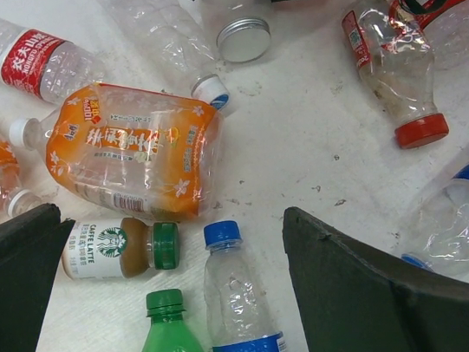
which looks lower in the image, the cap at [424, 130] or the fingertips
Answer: In the image, the fingertips appear lower than the cap at [424, 130].
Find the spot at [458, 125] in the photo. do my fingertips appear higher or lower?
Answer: In the photo, the fingertips appear lower than the spot at [458, 125].
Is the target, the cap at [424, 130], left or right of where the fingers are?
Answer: That's right.
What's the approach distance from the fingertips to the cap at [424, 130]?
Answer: Roughly 151 mm ahead of the tips.
